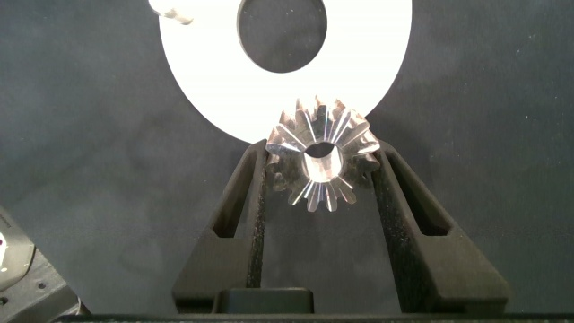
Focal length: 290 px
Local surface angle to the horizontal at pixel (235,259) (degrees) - 65 degrees
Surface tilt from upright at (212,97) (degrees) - 88 degrees
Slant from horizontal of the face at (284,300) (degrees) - 50 degrees
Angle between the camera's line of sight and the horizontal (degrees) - 73 degrees
